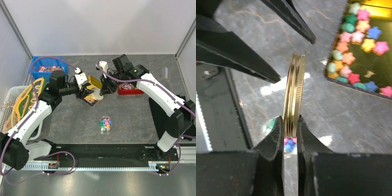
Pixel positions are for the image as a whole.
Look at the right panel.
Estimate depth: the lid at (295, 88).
0.120 m

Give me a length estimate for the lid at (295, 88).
0.068 m

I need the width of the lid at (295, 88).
0.012 m

